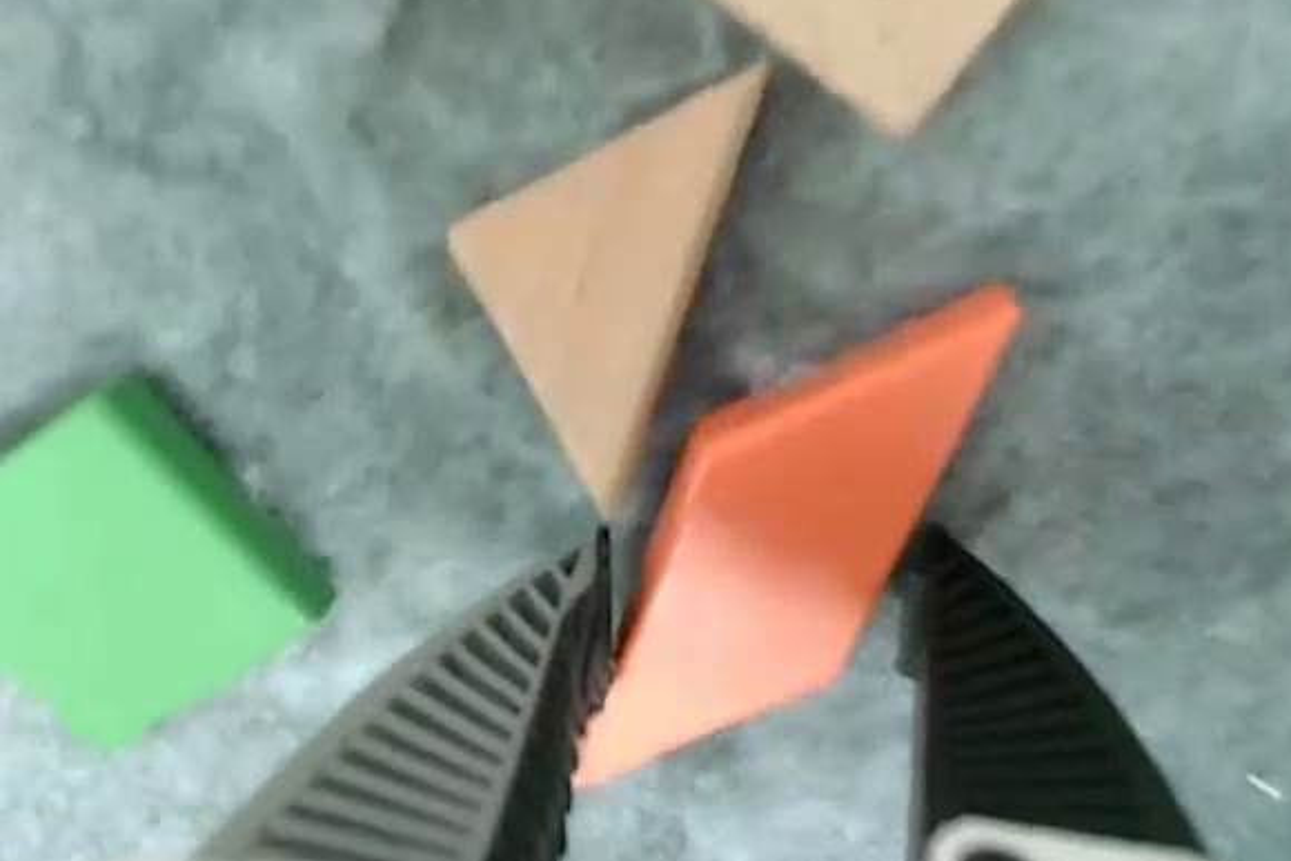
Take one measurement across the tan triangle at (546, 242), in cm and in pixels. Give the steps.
Physical span ≈ 2.2 cm
Edge pixels: (468, 215), (693, 293)
Span in the image = √((693 − 468)² + (293 − 215)²) = 238 px
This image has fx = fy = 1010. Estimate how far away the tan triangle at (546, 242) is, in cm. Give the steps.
Depth = focal length × physical span ÷ span in the image = 1010 × 2.2 ÷ 238 = 9.3 cm
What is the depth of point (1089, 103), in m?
0.093
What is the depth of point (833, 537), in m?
0.107
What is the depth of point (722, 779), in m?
0.130
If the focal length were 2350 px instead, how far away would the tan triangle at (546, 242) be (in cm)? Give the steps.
Depth = focal length × physical span ÷ span in the image = 2350 × 2.2 ÷ 238 = 21.7 cm
